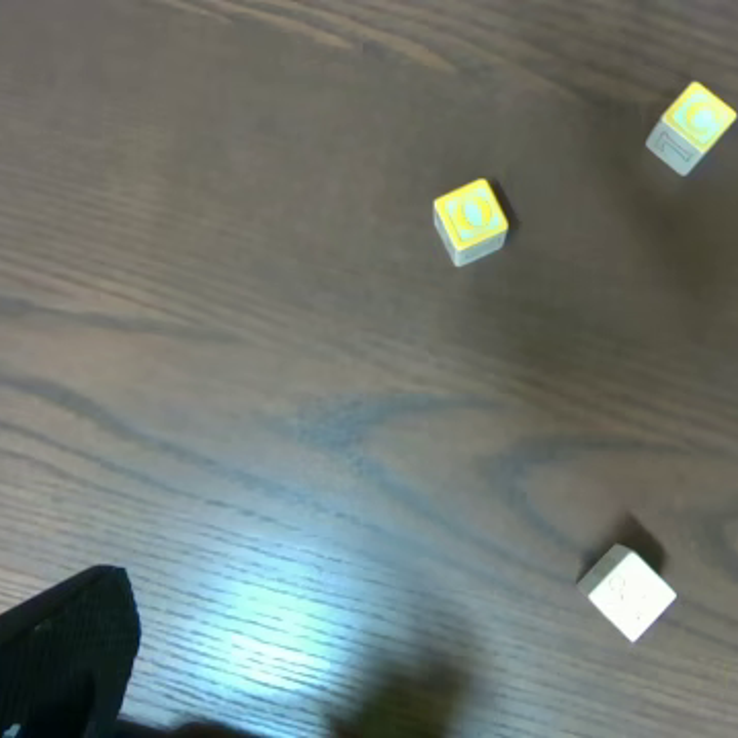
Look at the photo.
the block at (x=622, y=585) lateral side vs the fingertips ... right
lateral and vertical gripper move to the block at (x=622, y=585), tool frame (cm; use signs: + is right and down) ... 8.8, 15.5
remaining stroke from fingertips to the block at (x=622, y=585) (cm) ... 16.4
